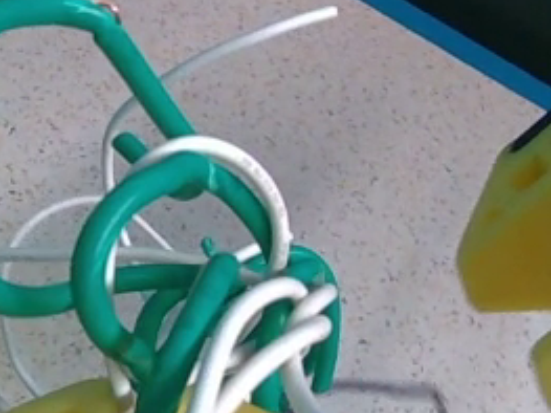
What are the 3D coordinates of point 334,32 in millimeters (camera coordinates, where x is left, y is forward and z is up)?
(-40, 586, 124)

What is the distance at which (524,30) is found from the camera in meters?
0.650

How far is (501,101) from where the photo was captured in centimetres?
60.8

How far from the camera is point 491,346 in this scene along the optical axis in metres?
0.445

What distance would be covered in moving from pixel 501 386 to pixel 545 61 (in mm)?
317

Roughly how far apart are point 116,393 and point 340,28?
1.745 ft

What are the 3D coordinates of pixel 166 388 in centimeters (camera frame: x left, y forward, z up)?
(1.0, 7.8, -1.7)

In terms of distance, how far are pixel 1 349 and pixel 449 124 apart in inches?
13.55

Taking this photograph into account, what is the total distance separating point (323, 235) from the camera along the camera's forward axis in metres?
0.449

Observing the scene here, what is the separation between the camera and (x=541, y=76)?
66.4cm

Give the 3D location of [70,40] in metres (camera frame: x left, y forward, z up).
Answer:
(0.123, 0.472, 0.099)

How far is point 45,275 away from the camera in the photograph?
359 mm

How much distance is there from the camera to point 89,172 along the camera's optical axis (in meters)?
0.411

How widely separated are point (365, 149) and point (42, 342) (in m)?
0.247

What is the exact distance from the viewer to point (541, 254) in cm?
19.6

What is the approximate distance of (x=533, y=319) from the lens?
47.0 cm
